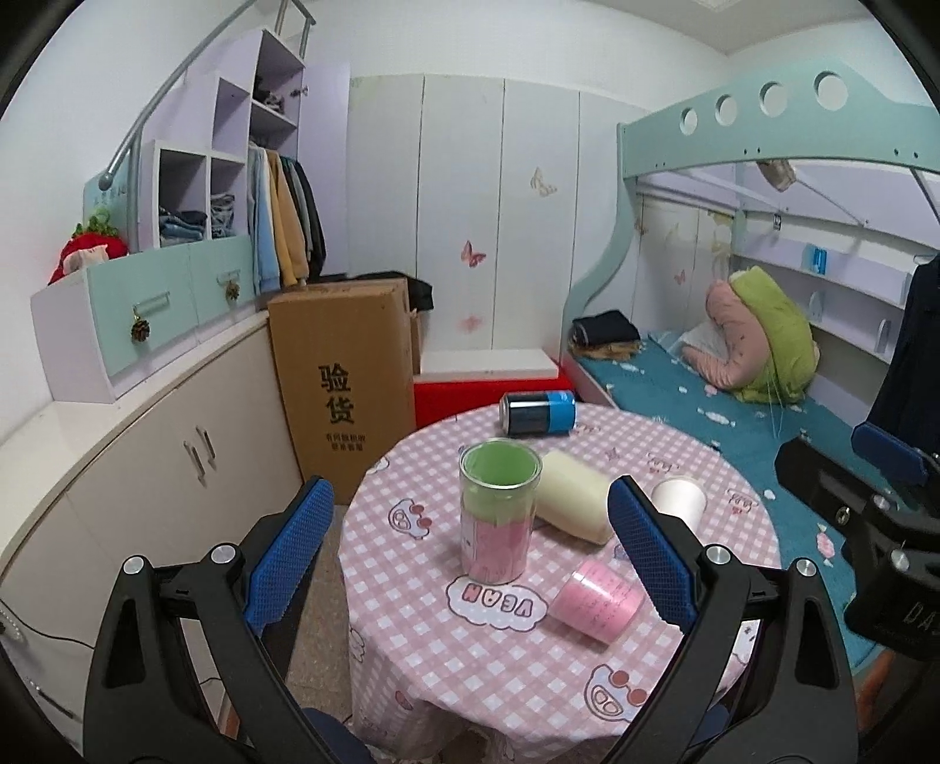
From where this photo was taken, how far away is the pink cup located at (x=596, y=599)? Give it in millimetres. 239 millimetres.
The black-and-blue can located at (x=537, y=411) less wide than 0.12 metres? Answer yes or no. Yes.
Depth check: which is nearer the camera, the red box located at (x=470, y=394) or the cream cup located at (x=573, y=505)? That's the cream cup.
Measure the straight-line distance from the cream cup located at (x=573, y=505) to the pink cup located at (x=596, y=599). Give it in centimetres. About 12.2 centimetres.
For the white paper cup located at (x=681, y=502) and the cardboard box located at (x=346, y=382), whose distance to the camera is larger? The cardboard box.
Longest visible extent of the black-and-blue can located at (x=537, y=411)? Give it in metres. About 0.120 metres.
